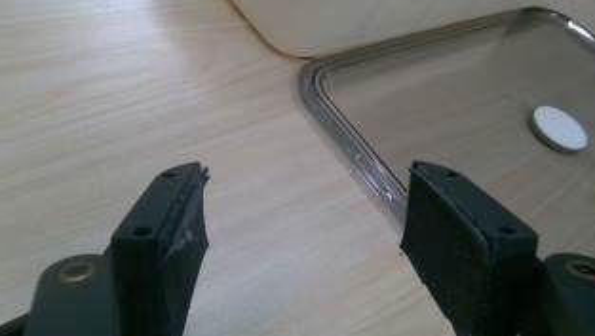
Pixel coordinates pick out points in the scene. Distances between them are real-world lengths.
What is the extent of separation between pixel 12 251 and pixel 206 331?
7.5 cm

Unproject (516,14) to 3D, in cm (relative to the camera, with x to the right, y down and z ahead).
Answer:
(19.3, -13.7, 38.0)

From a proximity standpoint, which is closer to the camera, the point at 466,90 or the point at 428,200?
the point at 428,200

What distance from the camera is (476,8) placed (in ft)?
1.04

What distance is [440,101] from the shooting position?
0.27m

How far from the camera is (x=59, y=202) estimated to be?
15.4 cm

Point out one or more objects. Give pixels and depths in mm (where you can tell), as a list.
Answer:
- white disc (557, 128): 276 mm
- clear lid (358, 82)

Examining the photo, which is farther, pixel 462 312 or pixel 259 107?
pixel 259 107

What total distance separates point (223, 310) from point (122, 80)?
12.2 cm

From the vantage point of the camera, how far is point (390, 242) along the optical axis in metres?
0.19

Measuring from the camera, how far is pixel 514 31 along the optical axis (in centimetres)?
35.8

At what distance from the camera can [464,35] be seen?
32.6 centimetres

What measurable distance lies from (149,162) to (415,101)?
16.3cm

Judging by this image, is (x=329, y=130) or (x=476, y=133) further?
(x=476, y=133)

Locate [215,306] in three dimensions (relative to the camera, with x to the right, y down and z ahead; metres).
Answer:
(-0.030, 0.051, 0.150)

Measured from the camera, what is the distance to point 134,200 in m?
0.16

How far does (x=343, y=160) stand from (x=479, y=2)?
19.3 centimetres

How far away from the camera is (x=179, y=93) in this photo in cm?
20.4
